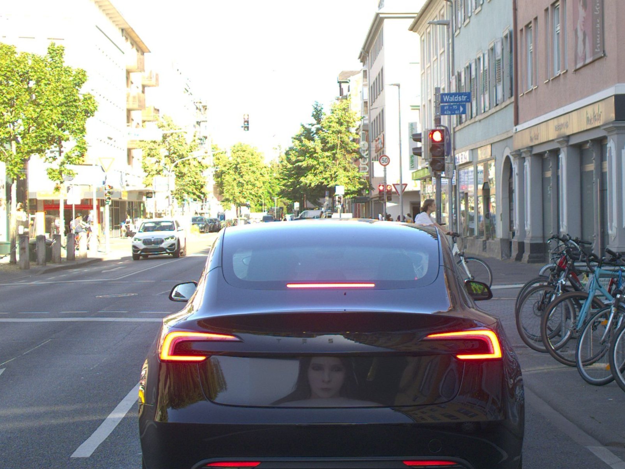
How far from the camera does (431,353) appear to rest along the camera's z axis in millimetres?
5752

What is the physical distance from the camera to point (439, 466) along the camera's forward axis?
571cm

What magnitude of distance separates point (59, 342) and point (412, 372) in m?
10.5

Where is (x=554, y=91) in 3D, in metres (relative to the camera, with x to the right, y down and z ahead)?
(6.45, -3.79, 35.61)

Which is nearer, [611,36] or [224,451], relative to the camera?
[224,451]

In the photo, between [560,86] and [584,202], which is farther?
[560,86]

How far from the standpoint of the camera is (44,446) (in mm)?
8821

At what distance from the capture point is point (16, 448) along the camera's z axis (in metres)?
8.72

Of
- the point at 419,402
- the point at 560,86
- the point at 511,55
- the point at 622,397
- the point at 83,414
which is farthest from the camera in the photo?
the point at 511,55

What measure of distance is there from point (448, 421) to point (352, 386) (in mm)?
440

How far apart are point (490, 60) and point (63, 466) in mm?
41343

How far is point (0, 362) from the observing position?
1397cm

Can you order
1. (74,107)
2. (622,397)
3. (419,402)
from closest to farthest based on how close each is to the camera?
(419,402) < (622,397) < (74,107)

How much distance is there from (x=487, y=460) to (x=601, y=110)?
24732mm

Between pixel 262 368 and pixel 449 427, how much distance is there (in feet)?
2.75

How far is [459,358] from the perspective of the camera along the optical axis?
5.79 meters

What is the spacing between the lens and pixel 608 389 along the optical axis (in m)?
11.0

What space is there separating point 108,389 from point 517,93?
3208 cm

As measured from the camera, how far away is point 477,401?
5825mm

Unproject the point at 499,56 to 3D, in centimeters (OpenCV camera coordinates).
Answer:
(633, -602, 4535)

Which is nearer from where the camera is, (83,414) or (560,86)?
(83,414)

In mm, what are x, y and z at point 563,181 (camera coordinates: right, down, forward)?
(6566, -1373, 34942)

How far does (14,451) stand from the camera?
28.3ft
